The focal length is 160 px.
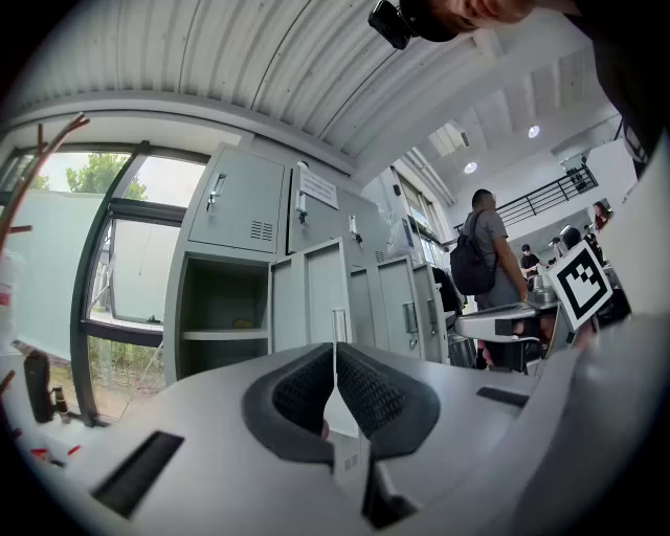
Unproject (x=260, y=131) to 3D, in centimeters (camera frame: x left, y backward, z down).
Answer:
(72.4, -116.4, -129.6)

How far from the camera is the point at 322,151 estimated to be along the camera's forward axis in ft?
4.84

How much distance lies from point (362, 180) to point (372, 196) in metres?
0.25

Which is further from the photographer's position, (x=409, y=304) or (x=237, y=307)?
(x=237, y=307)

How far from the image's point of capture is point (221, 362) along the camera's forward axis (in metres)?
0.53

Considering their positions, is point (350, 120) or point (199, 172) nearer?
point (199, 172)

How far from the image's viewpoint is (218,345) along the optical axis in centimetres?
54.7

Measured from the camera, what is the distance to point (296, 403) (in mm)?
63

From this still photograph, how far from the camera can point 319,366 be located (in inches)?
3.41

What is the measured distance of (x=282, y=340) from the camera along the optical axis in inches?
15.46

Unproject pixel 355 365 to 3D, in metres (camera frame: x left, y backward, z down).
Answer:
(-0.012, -0.082, 0.058)

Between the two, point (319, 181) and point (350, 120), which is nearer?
point (319, 181)

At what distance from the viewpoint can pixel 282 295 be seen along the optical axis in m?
0.43

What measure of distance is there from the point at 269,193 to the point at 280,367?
0.64 m

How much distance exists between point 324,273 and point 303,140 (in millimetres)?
1664

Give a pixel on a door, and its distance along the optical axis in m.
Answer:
(311, 298), 0.361 m

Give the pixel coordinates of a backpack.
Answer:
(481,263)

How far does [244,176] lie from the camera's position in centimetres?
51.3

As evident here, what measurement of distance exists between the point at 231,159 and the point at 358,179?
5.252 feet
